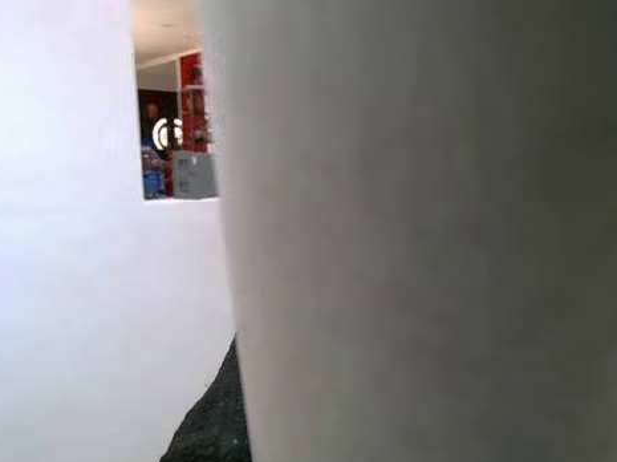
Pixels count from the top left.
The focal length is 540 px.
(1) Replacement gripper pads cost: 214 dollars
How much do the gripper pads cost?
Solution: 214 dollars
(2) If I drew a straight line from the point at (x=535, y=56) to the point at pixel (x=486, y=267), how long would it be in cm?
Solution: 1.8 cm.
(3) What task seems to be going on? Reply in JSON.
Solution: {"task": "unclear", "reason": "the view is mostly blocked by a blurry surface close to the camera"}
(4) Could you estimate how far the point at (x=592, y=260) is from the camera in cm?
Solution: 4.5 cm.
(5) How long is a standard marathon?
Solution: A standard marathon is about 42.2 kilometres long.
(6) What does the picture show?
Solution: It shows a blurry grey surface close to the camera beside a bright white one, with a small glimpse of a cluttered room behind.
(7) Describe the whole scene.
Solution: A blurry, pale grey surface very close to the camera fills most of the right side, with a bright white surface on the left. Through a small opening near the top left, part of a room shows, with red shelving, a grey boxy object and something blue. A dark, rough-looking shape pokes in at the bottom.
(8) Depth to the point at pixel (x=486, y=267), please. (in cm)
Solution: 4.7 cm.
(9) Guess how far the point at (x=339, y=336) is from the lens. (in cm)
Solution: 5.5 cm.
